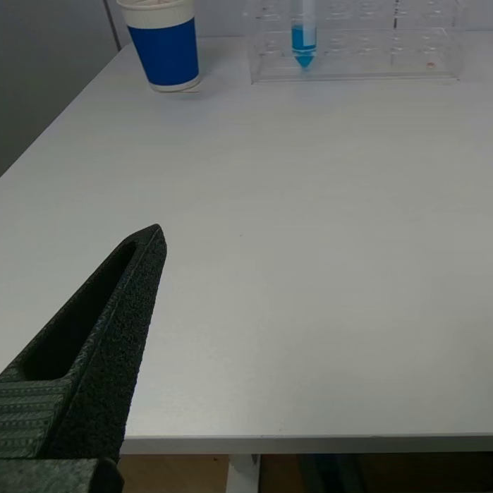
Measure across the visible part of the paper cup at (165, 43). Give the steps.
Physical size ≈ 6.3 cm
Edges: (135, 46), (195, 41)
Size in pixels = √((195 − 135)² + (46 − 41)²) = 60 px
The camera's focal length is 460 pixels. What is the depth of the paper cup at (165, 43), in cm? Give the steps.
Depth = focal length × physical size / size in pixels = 460 × 6.3 / 60 = 48.3 cm
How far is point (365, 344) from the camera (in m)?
0.251
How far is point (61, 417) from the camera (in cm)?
6.9
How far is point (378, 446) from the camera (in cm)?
21.7
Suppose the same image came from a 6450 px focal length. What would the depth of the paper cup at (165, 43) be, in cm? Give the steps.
Depth = focal length × physical size / size in pixels = 6450 × 6.3 / 60 = 677.2 cm
